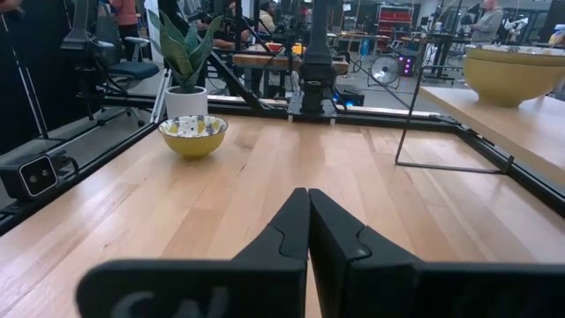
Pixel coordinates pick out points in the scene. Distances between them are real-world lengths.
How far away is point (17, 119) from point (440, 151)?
98.90 inches

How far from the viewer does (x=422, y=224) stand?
409mm

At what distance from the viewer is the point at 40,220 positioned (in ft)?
1.222

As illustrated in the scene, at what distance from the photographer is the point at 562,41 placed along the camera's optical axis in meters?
3.191

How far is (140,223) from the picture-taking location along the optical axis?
37.7 cm

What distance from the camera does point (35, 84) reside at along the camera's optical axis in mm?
2016

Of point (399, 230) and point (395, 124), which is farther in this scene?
point (395, 124)

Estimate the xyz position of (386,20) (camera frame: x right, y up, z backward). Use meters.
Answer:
(1.638, 2.139, -4.380)

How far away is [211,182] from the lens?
1.562 ft

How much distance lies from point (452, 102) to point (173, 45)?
0.527m

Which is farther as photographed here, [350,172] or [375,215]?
[350,172]

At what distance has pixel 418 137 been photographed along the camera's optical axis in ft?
2.296

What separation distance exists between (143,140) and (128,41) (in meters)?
2.525

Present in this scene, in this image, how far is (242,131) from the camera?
2.212 feet

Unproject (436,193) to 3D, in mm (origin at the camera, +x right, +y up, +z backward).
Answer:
(265, -59, -482)

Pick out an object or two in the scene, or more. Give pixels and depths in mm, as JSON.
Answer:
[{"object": "white pot", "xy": [184, 101], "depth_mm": 646}]

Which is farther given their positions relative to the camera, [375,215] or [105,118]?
[105,118]

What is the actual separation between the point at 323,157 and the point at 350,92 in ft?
7.192
